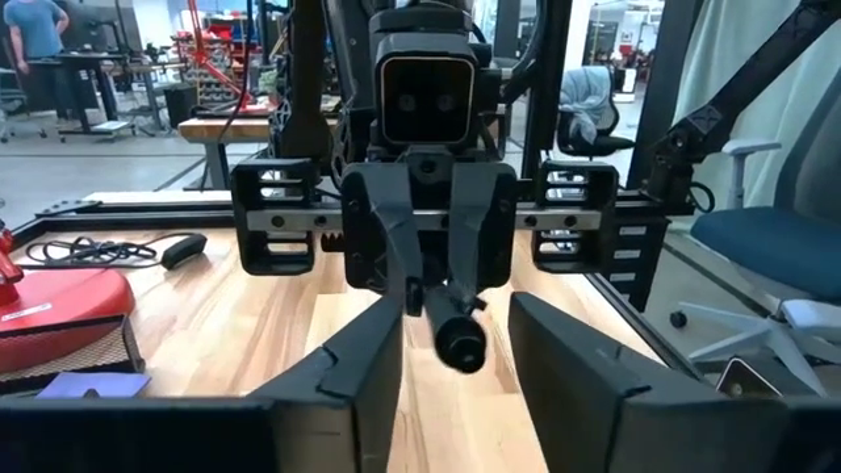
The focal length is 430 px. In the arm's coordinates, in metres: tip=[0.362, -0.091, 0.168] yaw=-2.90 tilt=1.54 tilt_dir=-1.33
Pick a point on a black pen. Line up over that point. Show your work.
Black pen: pixel (459, 340)
Where the gripper would land: (462, 319)
Gap right in the image ≈ -0.001 m
Gap up in the image ≈ -0.005 m
Image right, in the arm's axes = (cos(yaw), sin(yaw)) = (cos(-2.90), sin(-2.90)) = (-0.971, -0.239)
Image up, in the arm's axes = (-sin(yaw), cos(yaw)) = (0.239, -0.971)
Move = gap right × image right + gap up × image up = -0.001 × (-0.971, -0.239) + (-0.005) × (0.239, -0.971) = (0.000, 0.005) m
New position = tip + move = (0.362, -0.091) + (0.000, 0.005) = (0.362, -0.086) m
Distance to move = √(0.000² + 0.005²) = 0.005 m
Lined up already (within 0.02 m)? 0.005 < 0.02, so yes
